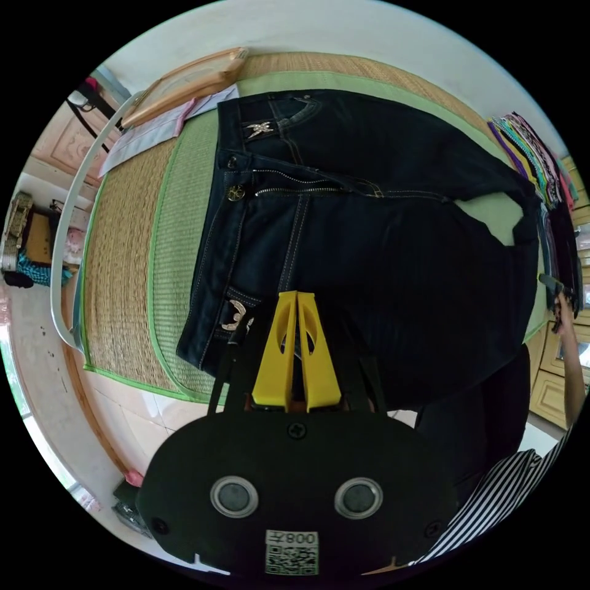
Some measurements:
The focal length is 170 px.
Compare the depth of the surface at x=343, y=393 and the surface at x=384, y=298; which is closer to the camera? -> The surface at x=343, y=393, I think.
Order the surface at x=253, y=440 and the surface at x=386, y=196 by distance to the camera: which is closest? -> The surface at x=253, y=440, I think.
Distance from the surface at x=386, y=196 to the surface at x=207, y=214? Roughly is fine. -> I'd say 218 mm.
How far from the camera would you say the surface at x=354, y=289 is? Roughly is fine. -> 174 mm or so.
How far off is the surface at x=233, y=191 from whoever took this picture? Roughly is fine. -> The camera is 167 mm from the surface at x=233, y=191.
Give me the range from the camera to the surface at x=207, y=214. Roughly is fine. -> Approximately 180 mm.
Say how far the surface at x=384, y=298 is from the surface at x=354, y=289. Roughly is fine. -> ~35 mm
